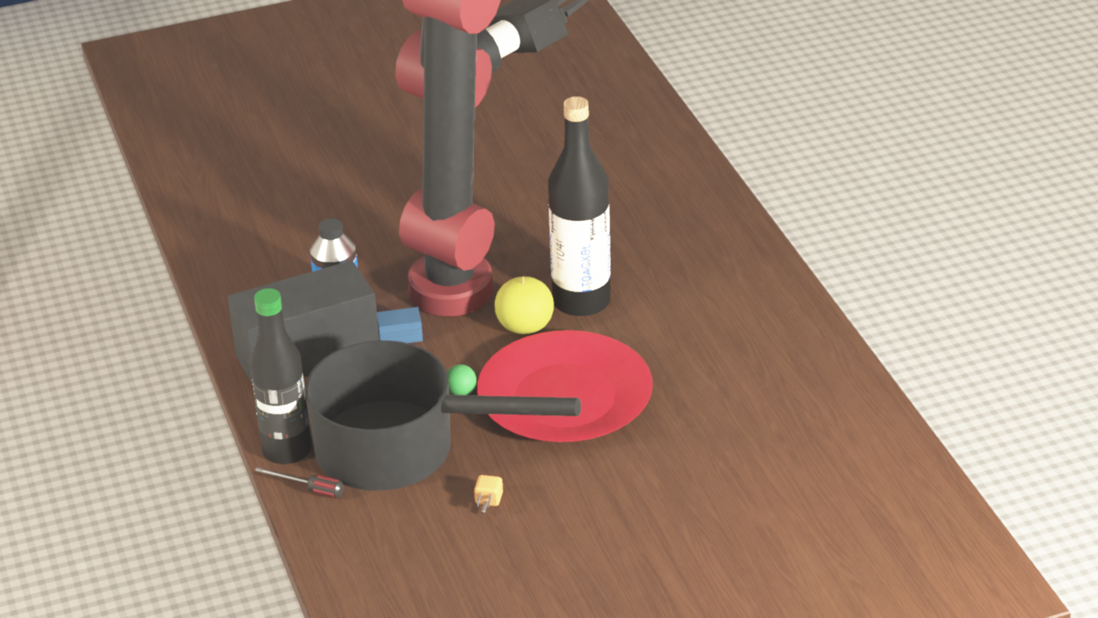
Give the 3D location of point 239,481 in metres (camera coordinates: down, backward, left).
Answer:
(0.291, -4.097, 0.524)

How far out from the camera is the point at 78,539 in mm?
3995

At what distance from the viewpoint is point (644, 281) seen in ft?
10.431

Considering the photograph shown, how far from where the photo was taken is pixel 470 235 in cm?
307.4

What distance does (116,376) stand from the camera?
4331 mm

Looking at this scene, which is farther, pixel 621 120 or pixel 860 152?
pixel 860 152

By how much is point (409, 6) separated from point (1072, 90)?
2.397m

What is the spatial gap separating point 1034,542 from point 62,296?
184.5cm

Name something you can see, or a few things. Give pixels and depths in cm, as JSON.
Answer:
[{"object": "block", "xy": [400, 325], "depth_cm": 307.2}, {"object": "pot", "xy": [391, 400], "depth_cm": 299.3}]

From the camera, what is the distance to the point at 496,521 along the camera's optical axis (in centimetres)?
282.0

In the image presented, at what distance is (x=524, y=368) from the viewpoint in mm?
3030

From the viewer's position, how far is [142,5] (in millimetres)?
5370

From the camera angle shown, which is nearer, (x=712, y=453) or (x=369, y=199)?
(x=712, y=453)

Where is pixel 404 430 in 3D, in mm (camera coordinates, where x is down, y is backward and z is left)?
(141, -2818, 168)

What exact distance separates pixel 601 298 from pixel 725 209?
27.9 centimetres

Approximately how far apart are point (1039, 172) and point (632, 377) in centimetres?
198.2

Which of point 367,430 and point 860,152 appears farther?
point 860,152

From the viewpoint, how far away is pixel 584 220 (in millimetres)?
3033
